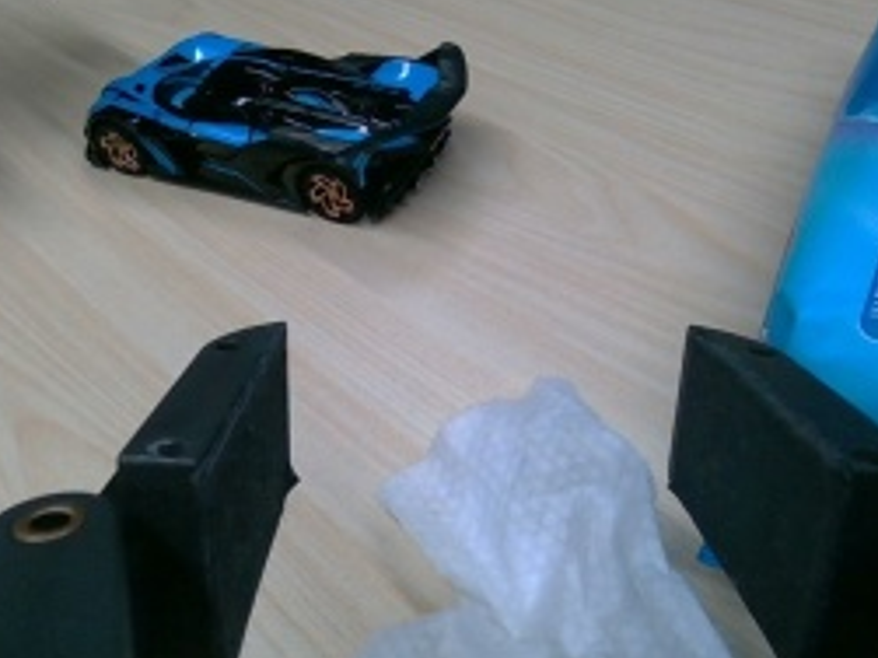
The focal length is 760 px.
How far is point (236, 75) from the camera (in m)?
0.274
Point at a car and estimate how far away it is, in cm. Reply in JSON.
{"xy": [299, 131], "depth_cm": 24.7}
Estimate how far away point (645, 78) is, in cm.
30.2
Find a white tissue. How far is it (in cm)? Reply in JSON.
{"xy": [575, 652], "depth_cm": 13.2}
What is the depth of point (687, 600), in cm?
12.3
